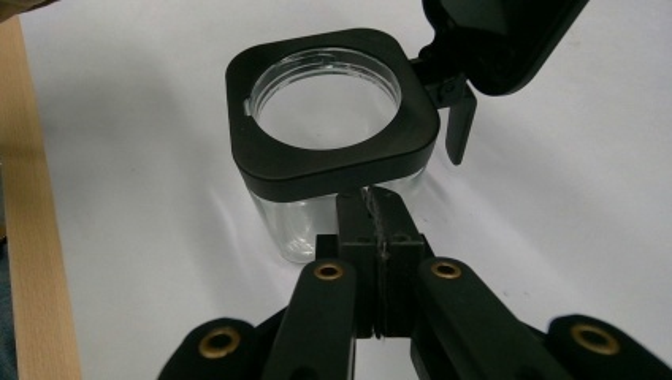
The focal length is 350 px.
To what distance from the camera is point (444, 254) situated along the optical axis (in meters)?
0.179

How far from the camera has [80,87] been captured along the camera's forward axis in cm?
25.6

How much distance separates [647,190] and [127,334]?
0.287 m

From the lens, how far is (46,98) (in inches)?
9.85

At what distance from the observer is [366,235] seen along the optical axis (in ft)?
0.262

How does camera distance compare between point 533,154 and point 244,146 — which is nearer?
point 244,146

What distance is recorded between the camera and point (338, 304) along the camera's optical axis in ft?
0.196

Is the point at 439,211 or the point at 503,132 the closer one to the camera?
the point at 439,211

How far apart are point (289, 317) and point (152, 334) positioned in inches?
5.51

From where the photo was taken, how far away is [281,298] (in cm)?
16.9

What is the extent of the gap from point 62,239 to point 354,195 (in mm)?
181

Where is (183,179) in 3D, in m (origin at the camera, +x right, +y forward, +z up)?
(-0.093, 0.210, 0.006)

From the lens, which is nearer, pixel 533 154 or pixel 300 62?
pixel 300 62

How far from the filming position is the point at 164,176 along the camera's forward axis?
8.30 inches

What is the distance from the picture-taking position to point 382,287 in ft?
0.249

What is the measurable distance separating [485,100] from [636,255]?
125mm

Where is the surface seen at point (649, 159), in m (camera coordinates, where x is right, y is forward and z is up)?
(0.190, 0.207, 0.019)

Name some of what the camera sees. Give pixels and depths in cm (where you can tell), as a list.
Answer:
- jar (333, 127)
- collar (333, 170): 11.1 cm
